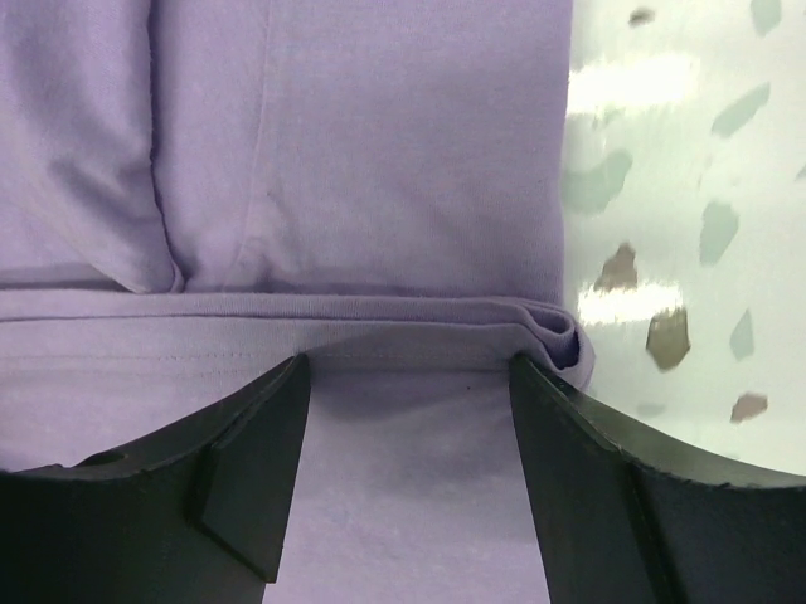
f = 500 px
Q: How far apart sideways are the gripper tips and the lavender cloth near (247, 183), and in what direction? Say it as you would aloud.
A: left: forty-six millimetres
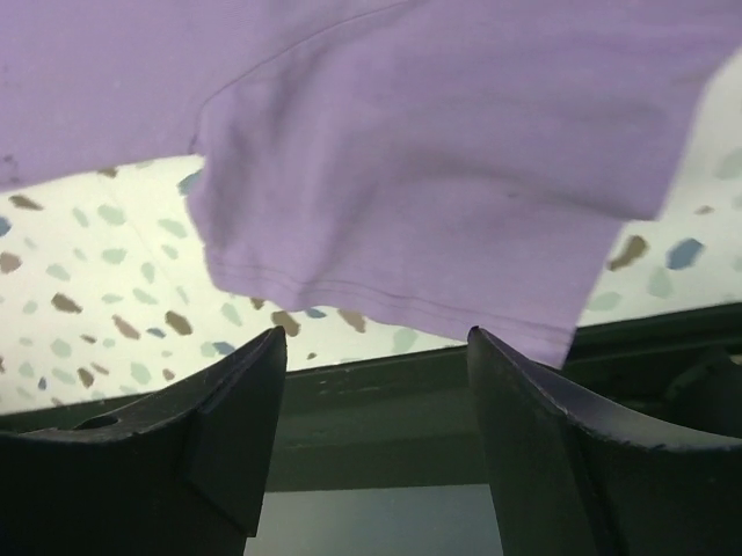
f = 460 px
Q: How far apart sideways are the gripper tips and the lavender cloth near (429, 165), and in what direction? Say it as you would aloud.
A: right: twenty-two millimetres
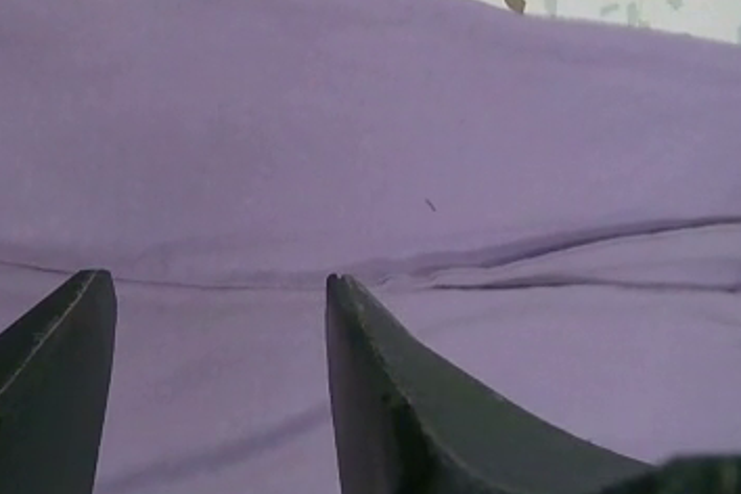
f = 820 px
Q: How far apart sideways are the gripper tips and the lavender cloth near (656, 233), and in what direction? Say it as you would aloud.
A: right: one hundred eighty-nine millimetres
